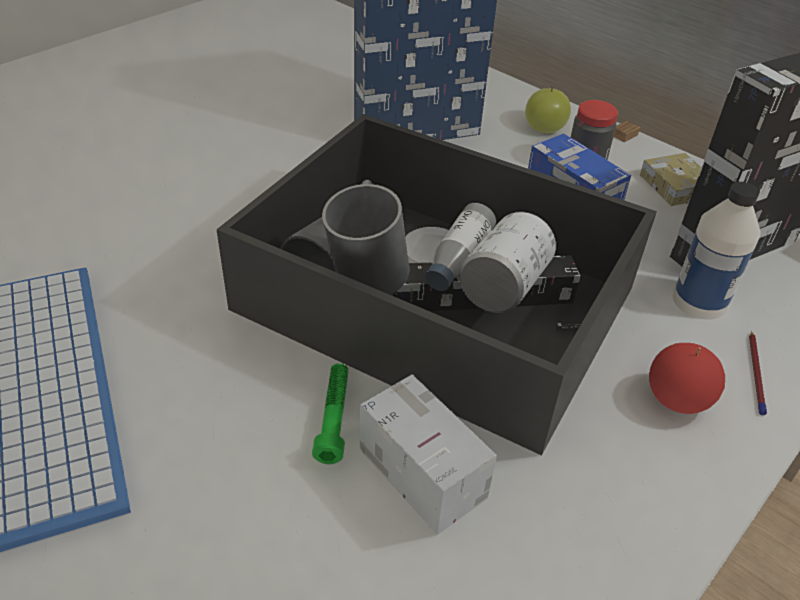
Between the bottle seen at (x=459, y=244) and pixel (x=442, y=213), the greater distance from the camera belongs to pixel (x=442, y=213).
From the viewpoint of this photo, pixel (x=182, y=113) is 49.3in away.
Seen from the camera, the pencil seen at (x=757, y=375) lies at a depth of 34.2in.
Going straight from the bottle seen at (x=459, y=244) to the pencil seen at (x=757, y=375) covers 14.3in.
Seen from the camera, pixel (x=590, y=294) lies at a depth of 38.0in.
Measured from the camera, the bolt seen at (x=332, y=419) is 30.5in away.
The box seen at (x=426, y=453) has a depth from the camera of 27.3in.
